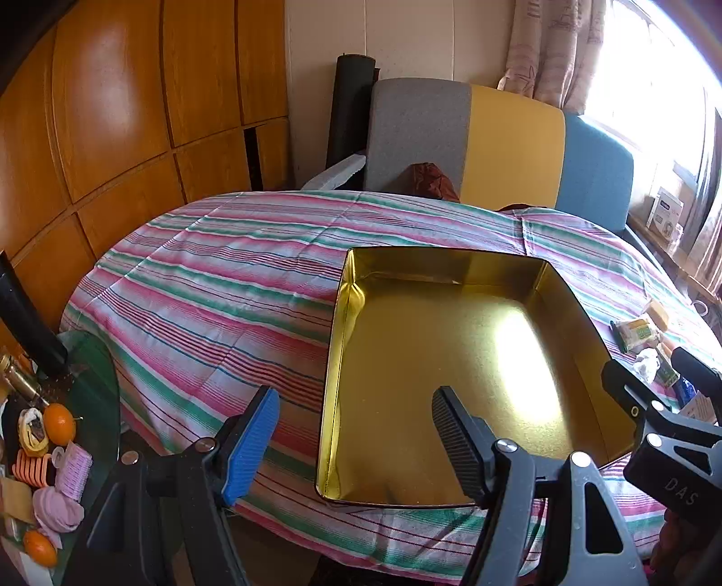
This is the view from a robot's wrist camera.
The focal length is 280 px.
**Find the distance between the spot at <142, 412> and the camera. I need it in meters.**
0.217 m

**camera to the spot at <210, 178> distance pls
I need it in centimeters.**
84.5 cm

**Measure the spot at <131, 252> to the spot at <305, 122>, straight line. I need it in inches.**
44.9 in

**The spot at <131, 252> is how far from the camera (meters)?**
0.474 m

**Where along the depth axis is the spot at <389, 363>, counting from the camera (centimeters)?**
26.6 cm

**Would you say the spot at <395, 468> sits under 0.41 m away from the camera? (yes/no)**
Yes

